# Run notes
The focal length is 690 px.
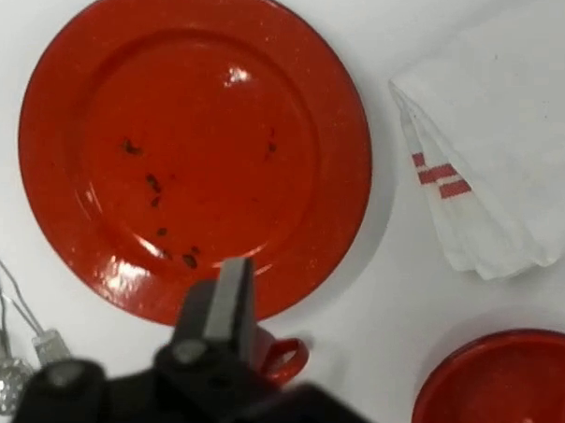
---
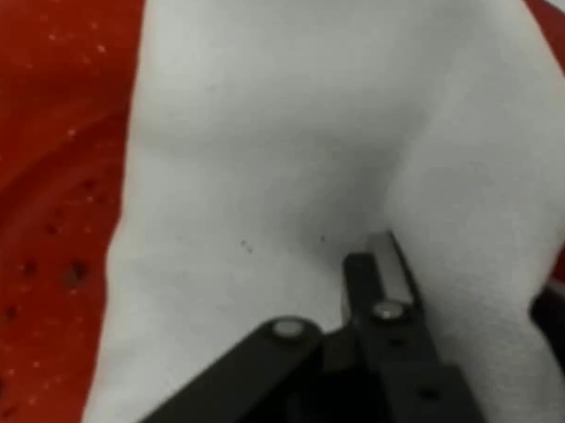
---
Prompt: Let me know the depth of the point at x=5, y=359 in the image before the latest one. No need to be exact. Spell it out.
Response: sixty-one centimetres

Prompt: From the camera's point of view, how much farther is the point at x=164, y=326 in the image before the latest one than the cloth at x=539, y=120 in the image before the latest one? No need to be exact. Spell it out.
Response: ten centimetres

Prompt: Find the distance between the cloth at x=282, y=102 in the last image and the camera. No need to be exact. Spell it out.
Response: sixteen centimetres

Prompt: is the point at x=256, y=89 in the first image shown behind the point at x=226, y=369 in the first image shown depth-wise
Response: yes

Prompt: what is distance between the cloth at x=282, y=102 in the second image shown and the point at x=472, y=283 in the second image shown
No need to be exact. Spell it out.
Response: six centimetres

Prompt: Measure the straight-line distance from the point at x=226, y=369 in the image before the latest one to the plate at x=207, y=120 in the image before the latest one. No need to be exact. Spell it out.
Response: forty-two centimetres

